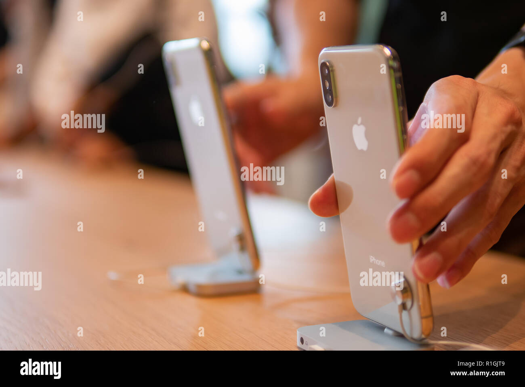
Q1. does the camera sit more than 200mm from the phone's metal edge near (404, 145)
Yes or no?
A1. yes

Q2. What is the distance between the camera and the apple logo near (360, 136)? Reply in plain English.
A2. The depth at the apple logo near (360, 136) is 419mm.

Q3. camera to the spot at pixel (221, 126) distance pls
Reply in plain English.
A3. In this image, the depth of the spot at pixel (221, 126) is roughly 539mm.

